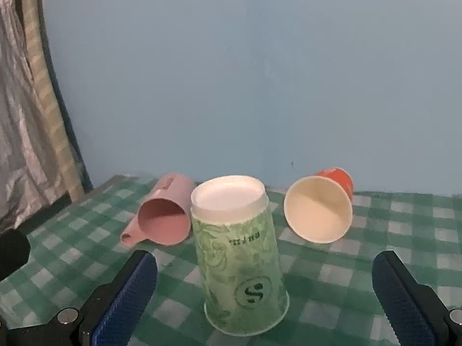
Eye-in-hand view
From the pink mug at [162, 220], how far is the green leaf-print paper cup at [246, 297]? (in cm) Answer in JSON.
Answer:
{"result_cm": 23.2}
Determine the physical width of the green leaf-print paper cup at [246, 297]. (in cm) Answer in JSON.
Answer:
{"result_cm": 6.6}
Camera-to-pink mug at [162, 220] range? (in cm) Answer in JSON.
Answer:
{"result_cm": 41.8}
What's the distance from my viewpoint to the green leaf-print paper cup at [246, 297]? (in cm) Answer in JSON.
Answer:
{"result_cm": 23.4}
